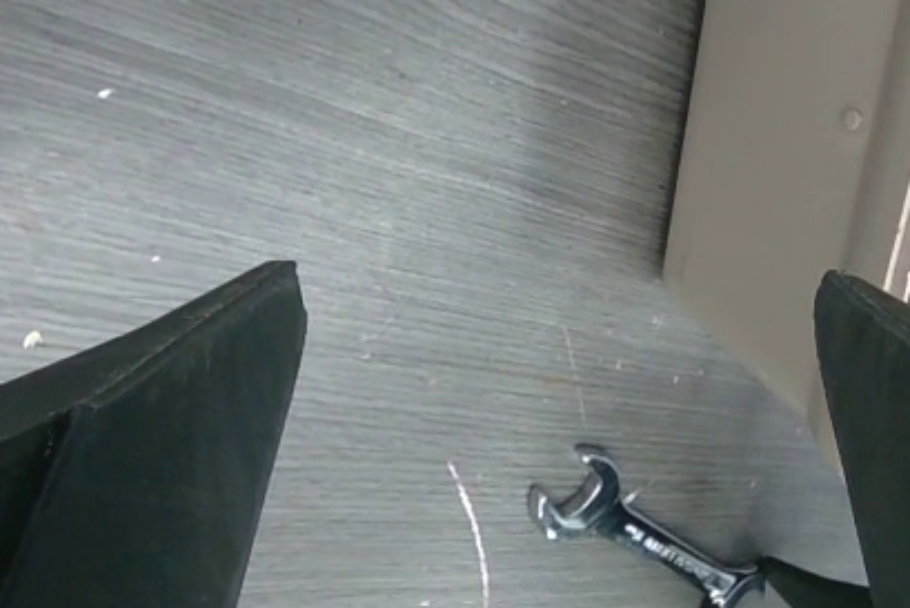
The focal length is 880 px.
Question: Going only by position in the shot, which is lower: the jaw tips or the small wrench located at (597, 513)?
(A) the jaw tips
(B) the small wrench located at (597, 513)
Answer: (B)

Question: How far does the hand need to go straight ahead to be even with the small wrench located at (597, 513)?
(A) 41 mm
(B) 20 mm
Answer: (A)

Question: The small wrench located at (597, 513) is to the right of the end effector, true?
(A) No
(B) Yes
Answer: (B)

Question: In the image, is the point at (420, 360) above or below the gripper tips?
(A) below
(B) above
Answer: (A)

